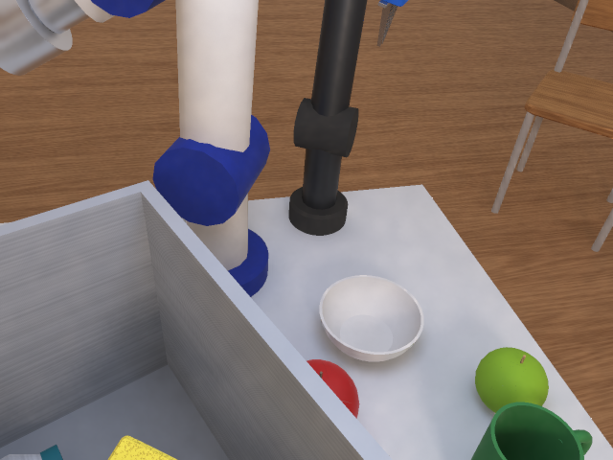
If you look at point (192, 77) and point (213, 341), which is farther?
point (192, 77)

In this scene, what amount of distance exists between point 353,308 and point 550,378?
222mm

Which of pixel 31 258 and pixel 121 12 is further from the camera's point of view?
pixel 121 12

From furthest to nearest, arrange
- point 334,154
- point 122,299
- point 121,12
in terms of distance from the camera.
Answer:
1. point 334,154
2. point 121,12
3. point 122,299

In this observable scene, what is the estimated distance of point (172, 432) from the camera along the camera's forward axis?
0.489m

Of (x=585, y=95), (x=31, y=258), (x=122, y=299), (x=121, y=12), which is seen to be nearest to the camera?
(x=31, y=258)

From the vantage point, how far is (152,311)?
490mm

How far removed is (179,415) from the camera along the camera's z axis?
50.3 cm

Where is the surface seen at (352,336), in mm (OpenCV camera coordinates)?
(52, 118, 590)

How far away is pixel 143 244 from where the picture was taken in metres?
0.440

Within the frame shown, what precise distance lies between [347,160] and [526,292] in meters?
0.941

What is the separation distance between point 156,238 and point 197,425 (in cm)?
19.4

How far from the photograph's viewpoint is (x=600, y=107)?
183.6 cm

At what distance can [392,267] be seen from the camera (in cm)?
68.8

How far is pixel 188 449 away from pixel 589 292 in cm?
168.0

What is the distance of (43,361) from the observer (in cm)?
44.3

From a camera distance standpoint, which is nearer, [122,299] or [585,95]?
[122,299]

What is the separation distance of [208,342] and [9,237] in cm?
15.6

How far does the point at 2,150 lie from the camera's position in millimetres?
2201

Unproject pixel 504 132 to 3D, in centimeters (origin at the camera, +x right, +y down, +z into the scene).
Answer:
(98.0, -48.2, 263.4)

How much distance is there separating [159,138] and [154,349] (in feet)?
6.502

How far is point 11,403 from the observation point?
44.7 centimetres

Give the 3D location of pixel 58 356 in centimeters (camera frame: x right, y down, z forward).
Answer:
(-21.0, 10.8, 45.1)
